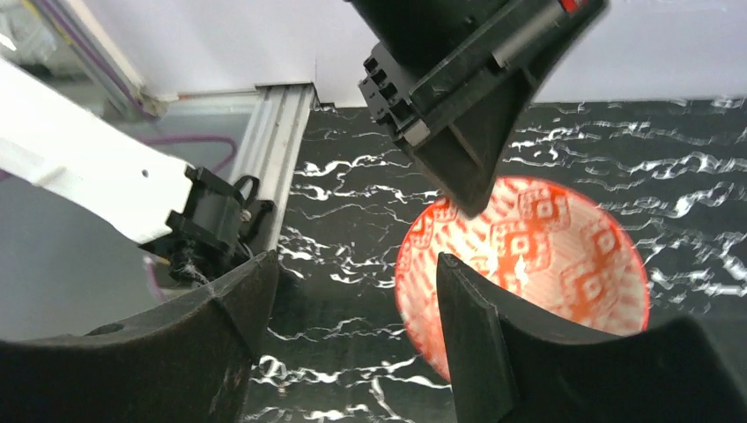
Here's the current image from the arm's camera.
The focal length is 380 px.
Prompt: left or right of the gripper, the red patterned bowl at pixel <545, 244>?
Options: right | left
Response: right

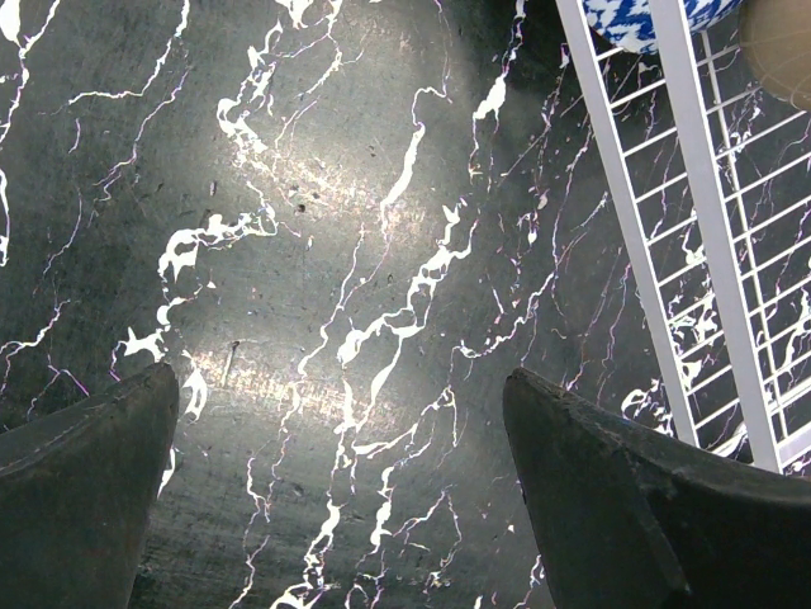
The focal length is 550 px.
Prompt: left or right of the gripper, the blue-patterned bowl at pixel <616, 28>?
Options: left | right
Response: right

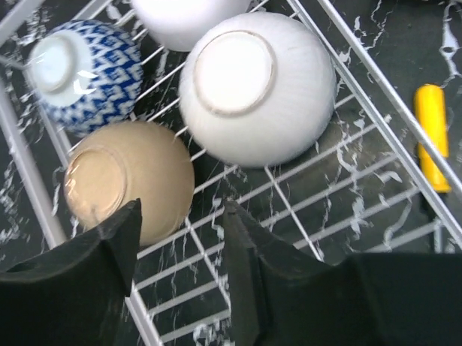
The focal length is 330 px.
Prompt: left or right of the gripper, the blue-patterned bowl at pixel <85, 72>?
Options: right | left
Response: left

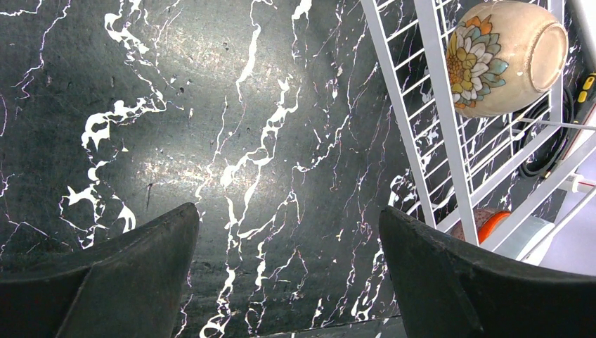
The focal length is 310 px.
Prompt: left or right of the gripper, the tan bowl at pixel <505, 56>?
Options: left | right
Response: right

